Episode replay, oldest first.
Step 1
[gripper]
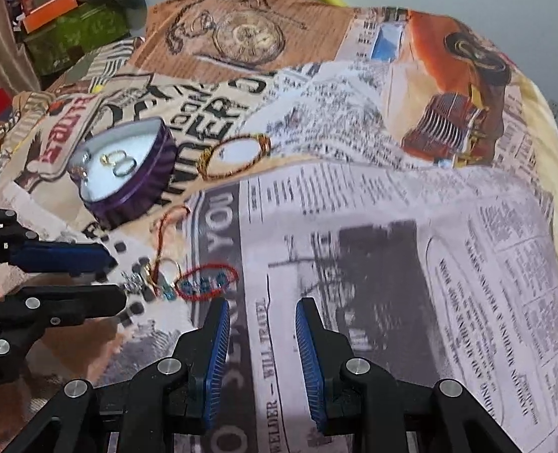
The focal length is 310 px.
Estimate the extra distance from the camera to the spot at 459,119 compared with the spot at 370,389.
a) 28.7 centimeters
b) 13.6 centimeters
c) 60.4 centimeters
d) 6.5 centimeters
a
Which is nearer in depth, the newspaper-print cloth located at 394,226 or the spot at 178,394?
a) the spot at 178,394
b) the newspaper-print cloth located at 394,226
a
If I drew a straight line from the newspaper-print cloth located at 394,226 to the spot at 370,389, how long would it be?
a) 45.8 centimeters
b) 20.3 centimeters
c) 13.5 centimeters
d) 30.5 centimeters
c
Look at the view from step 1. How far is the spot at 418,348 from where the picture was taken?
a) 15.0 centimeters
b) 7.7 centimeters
a
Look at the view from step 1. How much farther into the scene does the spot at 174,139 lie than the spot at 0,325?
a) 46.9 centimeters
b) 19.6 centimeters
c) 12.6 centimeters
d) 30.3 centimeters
b
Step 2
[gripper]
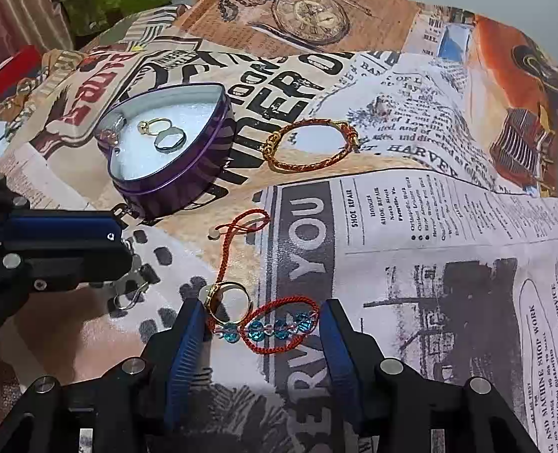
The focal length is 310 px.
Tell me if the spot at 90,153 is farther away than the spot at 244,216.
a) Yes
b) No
a
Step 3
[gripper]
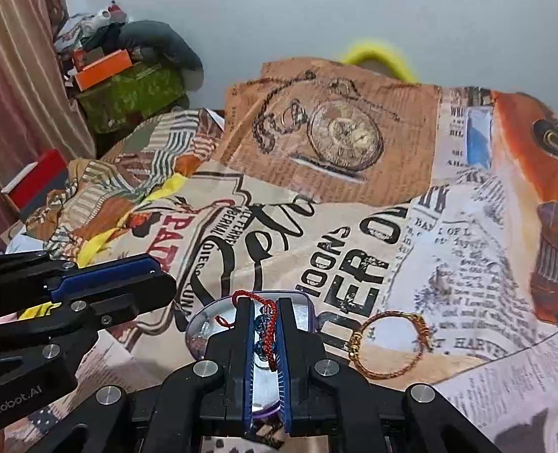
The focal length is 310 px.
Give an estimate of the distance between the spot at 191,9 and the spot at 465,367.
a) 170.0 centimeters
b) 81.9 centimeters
a
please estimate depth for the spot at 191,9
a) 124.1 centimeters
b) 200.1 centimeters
a
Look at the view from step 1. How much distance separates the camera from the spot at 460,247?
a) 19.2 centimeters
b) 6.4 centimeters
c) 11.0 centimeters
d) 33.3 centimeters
a
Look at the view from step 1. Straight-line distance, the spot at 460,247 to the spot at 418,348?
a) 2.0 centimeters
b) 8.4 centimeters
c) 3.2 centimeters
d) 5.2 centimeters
b
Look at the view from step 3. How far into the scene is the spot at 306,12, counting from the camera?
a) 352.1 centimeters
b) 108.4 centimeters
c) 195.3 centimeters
b
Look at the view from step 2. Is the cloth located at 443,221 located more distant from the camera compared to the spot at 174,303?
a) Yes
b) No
a
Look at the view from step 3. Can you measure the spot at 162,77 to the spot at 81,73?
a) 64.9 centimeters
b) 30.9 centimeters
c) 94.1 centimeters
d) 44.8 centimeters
d
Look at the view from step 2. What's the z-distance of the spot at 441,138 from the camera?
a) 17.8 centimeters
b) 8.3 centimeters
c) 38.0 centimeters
a
